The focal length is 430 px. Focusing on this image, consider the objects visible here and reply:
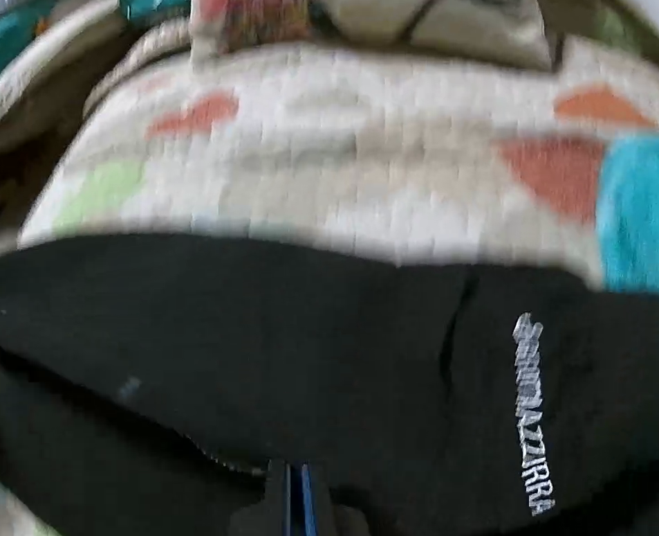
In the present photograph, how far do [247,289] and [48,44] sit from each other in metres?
0.576

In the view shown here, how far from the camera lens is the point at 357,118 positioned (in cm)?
31.6

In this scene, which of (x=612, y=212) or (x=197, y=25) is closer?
(x=612, y=212)

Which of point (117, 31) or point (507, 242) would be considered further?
point (117, 31)

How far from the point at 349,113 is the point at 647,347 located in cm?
27.1

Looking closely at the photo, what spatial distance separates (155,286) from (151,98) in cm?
32.6

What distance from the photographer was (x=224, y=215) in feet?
0.978

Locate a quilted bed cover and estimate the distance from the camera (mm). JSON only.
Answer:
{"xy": [364, 147], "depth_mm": 301}

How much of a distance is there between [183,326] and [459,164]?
0.686 ft

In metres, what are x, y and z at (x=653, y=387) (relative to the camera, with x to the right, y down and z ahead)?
(0.105, 0.030, 0.104)

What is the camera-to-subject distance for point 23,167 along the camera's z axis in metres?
1.082

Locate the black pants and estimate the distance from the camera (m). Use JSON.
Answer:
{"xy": [294, 354], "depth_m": 0.156}

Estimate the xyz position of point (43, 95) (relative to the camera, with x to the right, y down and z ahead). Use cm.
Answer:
(-40.9, -28.7, 49.9)

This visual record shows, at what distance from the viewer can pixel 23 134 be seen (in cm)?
55.9

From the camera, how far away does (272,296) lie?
17.9 centimetres

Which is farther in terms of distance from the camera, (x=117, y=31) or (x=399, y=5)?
(x=117, y=31)

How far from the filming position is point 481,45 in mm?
327

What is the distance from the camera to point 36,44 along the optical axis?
474mm

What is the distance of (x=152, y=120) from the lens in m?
0.390
